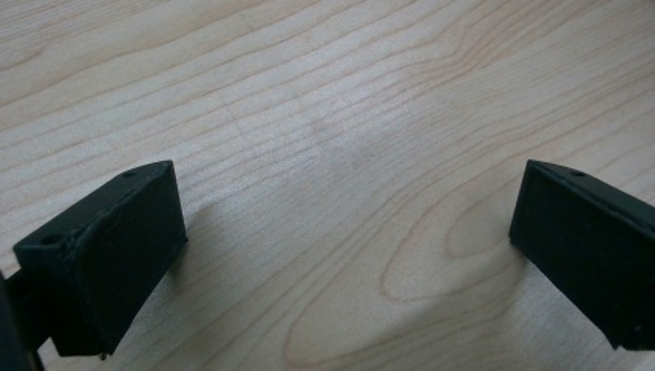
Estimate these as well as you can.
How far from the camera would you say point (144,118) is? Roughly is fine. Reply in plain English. In camera coordinates, point (144,118) has a depth of 0.12 m.
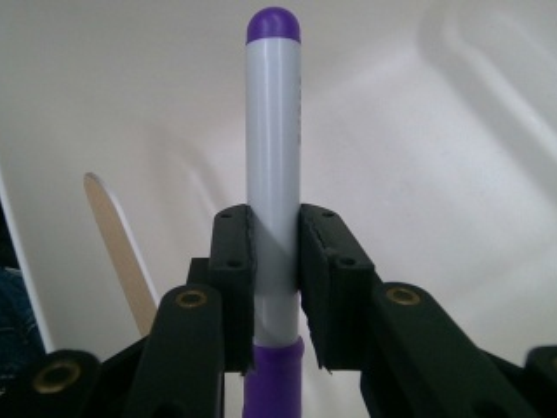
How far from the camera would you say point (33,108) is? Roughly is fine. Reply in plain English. In camera coordinates, point (33,108) has a depth of 0.11 m.
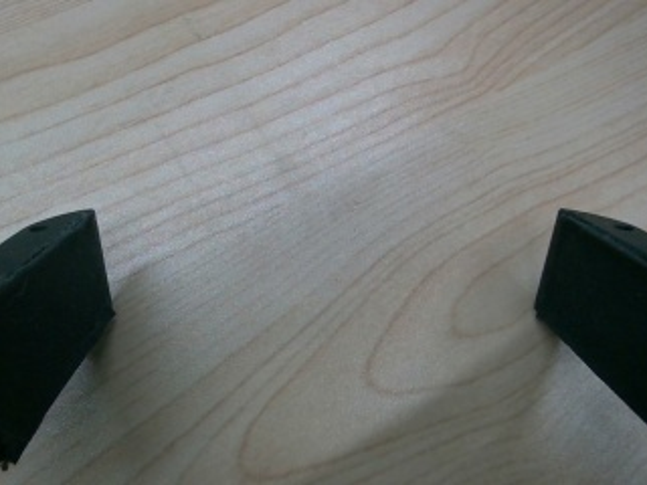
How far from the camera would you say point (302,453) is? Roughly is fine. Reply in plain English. In camera coordinates, point (302,453) has a depth of 0.10 m.
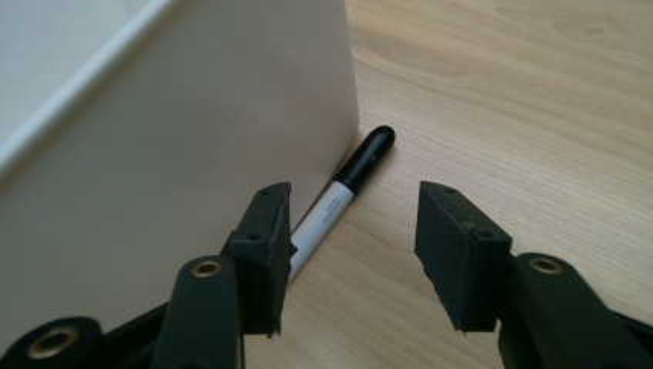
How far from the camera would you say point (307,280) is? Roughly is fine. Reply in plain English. In camera coordinates, point (307,280) has a depth of 0.19 m.
